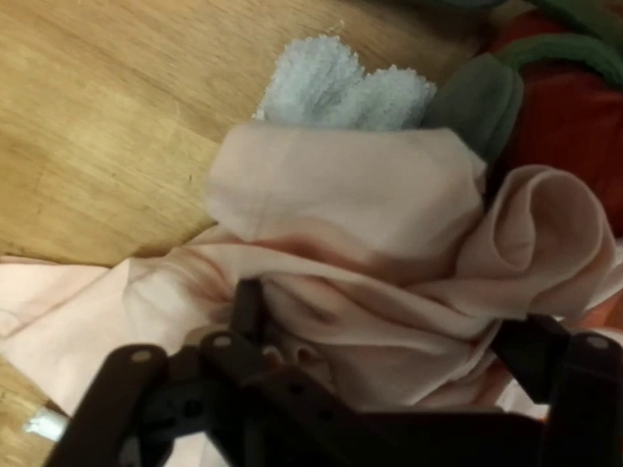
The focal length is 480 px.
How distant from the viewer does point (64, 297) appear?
8.22 inches

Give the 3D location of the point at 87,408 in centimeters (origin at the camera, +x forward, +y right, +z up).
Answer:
(9.1, -4.4, -3.4)

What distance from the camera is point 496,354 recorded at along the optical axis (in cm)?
15.1

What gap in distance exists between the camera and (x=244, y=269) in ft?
0.49

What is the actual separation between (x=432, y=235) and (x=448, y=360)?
0.117ft

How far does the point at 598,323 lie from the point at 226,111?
0.498ft

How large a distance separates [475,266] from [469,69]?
58 millimetres

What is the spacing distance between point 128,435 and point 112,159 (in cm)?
14.0

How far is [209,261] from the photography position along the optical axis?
0.530 feet

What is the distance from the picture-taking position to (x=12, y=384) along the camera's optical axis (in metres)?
0.22

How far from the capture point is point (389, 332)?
0.431 ft

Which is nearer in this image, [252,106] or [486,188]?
[486,188]

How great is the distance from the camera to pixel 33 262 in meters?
0.20

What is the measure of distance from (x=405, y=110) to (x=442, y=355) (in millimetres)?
76

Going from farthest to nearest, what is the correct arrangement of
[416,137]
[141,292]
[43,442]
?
1. [43,442]
2. [141,292]
3. [416,137]

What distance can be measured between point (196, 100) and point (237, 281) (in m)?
0.08

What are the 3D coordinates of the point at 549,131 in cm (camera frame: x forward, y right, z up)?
(13.7, 6.6, 2.8)

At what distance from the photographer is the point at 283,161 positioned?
126 mm

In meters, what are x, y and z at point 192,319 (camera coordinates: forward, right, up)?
(0.163, -0.041, -0.030)

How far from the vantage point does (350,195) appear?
12.6cm

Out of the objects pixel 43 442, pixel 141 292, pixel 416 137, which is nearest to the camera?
pixel 416 137

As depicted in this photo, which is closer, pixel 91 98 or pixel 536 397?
pixel 536 397

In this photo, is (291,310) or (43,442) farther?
(43,442)
